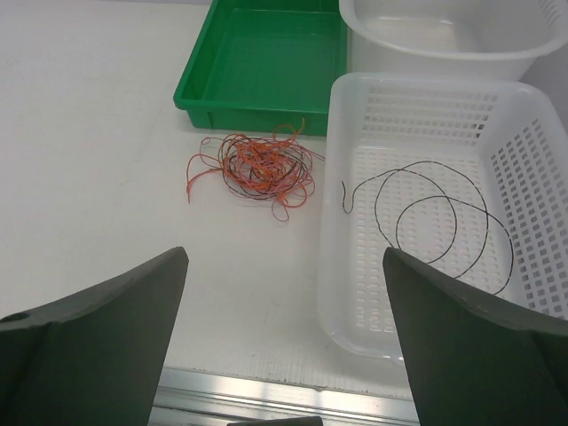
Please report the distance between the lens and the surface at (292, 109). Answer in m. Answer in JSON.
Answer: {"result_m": 0.480}
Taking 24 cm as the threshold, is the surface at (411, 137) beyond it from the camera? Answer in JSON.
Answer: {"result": true}
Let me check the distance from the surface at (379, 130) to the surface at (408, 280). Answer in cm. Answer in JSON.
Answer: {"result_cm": 41.0}
